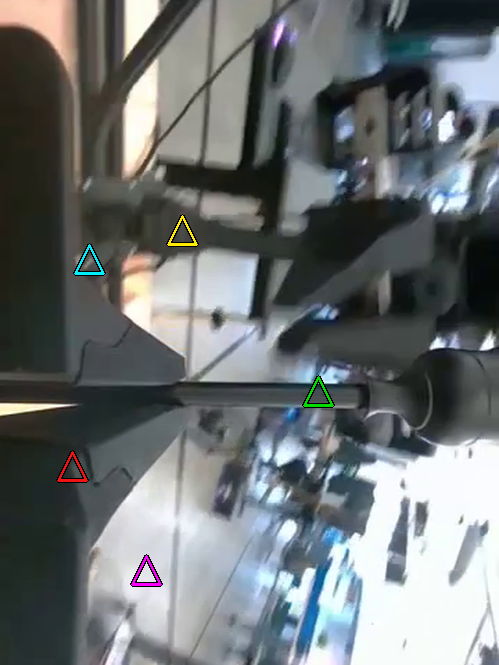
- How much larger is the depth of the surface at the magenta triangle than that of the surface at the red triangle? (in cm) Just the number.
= 309.7
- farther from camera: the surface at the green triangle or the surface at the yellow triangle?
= surface at the yellow triangle
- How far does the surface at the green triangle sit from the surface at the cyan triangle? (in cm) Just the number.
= 60.4
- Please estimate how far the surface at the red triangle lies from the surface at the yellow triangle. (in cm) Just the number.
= 57.7
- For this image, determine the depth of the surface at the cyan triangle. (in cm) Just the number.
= 64.3
